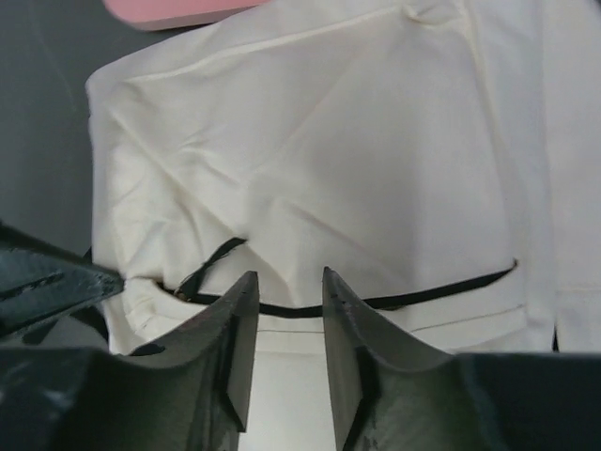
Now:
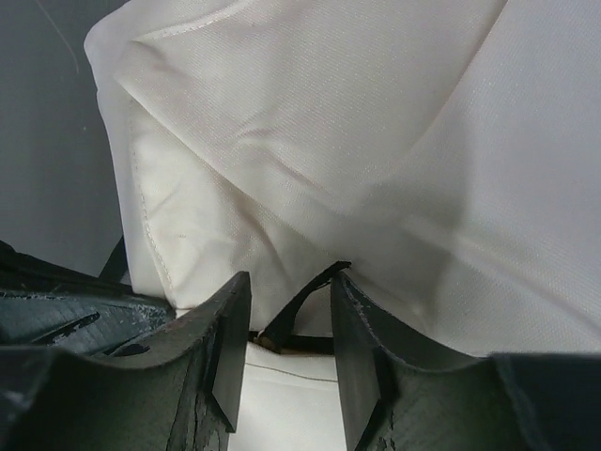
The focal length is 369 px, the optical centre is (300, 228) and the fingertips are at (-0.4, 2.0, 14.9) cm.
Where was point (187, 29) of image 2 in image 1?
[161, 77]
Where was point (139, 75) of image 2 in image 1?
[122, 105]
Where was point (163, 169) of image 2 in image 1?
[129, 170]
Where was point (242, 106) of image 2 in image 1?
[188, 127]
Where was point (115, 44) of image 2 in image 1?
[108, 83]
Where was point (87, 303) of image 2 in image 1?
[55, 265]
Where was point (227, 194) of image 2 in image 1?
[170, 187]
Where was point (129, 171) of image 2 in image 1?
[104, 171]
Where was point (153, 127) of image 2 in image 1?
[126, 140]
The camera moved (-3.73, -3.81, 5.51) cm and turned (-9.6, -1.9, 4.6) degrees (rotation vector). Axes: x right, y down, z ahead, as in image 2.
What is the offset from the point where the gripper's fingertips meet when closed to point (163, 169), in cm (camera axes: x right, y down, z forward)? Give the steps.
Same point in image 1: (129, 170)
Lens distortion: small
Without the rotation = (129, 170) rotated by (9.6, 1.9, -4.6) degrees = (131, 120)
Parallax in y = 120 - 169 = -49 px
Pixels from centre = 120 - 228 = -108 px
Depth = (focal length * move down - pixels from centre * move ahead) / parallax = (369 * (-3.81) - (-108) * 5.51) / (-49) = (-1405.89 - (-595.08)) / (-49) = -810.81 / (-49) = 16.5 cm
Right of the camera = (x - centre x) * depth / focal length = (163 - 300) * 16.5 / 369 = -6.1 cm
Down from the camera = (y - centre y) * depth / focal length = (169 - 228) * 16.5 / 369 = -2.6 cm
Offset = (right, down, depth) - fingertips = (-6.1, -2.6, 16.5) - (-0.4, 2.0, 14.9) = (-5.7, -4.6, 1.6) cm
If I closed now, would that point be between the fingertips? no
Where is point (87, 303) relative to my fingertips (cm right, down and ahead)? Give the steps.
Same point in image 1: (55, 265)
Lens distortion: small
Without the rotation = (55, 265) rotated by (9.6, 1.9, -4.6) degrees = (75, 221)
Parallax in y = 221 - 303 = -82 px
Pixels from centre = 221 - 228 = -7 px
Depth = (focal length * move down - pixels from centre * move ahead) / parallax = (369 * (-3.81) - (-7) * 5.51) / (-82) = (-1405.89 - (-38.57)) / (-82) = -1367.32 / (-82) = 16.7 cm
Right of the camera = (x - centre x) * depth / focal length = (87 - 300) * 16.7 / 369 = -9.6 cm
Down from the camera = (y - centre y) * depth / focal length = (303 - 228) * 16.7 / 369 = 3.4 cm
Offset = (right, down, depth) - fingertips = (-9.6, 3.4, 16.7) - (-0.4, 2.0, 14.9) = (-9.2, 1.4, 1.8) cm
If I closed now, would that point be between the fingertips? no
